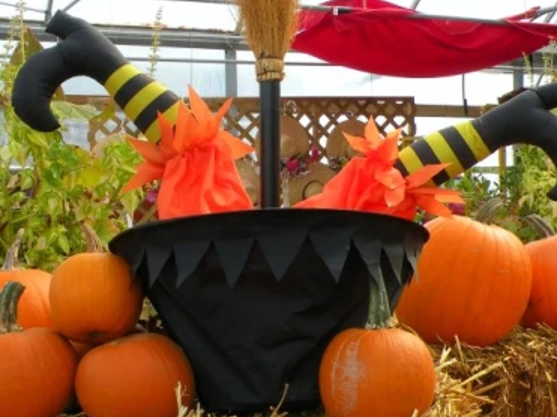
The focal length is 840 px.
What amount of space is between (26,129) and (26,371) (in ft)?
2.92

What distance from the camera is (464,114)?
983 cm

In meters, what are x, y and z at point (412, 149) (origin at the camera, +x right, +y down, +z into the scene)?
(0.26, -0.11, 1.63)

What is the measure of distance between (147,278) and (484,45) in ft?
23.5

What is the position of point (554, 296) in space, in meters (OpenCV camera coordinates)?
(0.77, 0.24, 2.32)

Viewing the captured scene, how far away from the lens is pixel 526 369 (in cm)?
205

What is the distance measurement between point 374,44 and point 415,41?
0.39m

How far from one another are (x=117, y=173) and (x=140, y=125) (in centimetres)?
58

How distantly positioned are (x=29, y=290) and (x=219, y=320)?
570 millimetres

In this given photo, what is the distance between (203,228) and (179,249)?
0.18 feet

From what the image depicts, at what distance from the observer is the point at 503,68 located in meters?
11.0

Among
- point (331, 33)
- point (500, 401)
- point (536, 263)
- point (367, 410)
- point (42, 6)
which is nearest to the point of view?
point (367, 410)

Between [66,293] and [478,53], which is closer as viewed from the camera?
[66,293]

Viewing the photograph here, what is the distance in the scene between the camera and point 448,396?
1526 mm

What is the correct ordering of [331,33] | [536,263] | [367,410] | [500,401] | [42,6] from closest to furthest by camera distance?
[367,410] → [500,401] → [536,263] → [331,33] → [42,6]

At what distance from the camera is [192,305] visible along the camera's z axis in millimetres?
1350

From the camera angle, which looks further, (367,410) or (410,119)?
(410,119)

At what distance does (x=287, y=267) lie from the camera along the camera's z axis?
1.27m

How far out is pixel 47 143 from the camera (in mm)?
2054

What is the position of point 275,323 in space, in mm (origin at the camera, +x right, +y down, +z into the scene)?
(-5, 186, 1342)

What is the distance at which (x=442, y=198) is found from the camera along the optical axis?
4.97 feet

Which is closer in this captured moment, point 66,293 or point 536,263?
point 66,293

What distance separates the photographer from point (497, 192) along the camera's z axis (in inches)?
131
